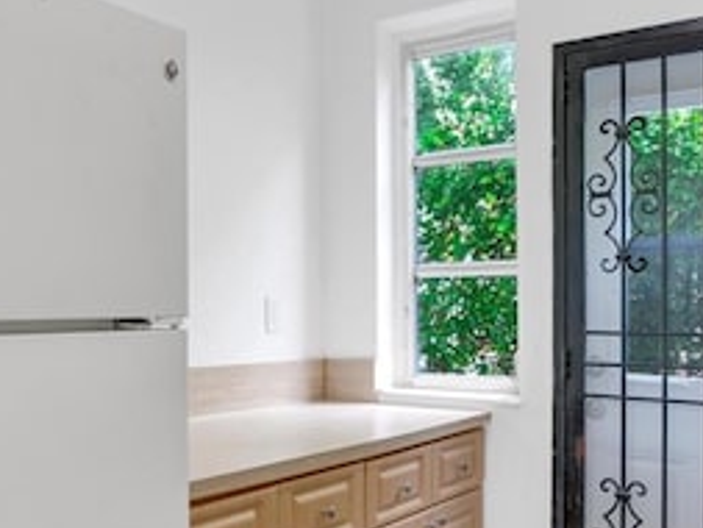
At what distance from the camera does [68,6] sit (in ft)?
3.90

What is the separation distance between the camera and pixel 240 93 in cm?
303

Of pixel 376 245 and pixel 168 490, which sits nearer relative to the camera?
pixel 168 490

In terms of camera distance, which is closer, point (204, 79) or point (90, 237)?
point (90, 237)

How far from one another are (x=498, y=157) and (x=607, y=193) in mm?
423

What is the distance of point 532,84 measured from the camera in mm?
3086

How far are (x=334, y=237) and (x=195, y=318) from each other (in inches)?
31.6

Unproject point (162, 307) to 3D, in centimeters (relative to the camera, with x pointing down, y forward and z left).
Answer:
(6, 135, 29)

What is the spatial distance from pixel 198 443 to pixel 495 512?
4.01 ft

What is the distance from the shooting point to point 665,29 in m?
2.91

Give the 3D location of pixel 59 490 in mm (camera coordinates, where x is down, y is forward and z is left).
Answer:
(304, 1150, 388)

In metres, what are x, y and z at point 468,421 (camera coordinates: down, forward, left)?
(0.49, 2.97, -0.34)

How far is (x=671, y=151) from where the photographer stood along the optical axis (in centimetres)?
288

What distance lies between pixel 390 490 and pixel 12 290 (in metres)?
1.61

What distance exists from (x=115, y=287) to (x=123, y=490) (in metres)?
0.30

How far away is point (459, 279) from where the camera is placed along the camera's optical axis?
334cm

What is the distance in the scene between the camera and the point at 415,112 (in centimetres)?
346

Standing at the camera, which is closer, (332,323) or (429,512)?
(429,512)

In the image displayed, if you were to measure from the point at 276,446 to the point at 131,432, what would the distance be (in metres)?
0.98

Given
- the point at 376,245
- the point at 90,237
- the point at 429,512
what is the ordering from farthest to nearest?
the point at 376,245 → the point at 429,512 → the point at 90,237

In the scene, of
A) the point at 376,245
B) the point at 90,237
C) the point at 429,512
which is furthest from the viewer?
the point at 376,245

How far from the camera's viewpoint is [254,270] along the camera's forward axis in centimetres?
304

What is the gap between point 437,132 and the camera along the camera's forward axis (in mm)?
3415
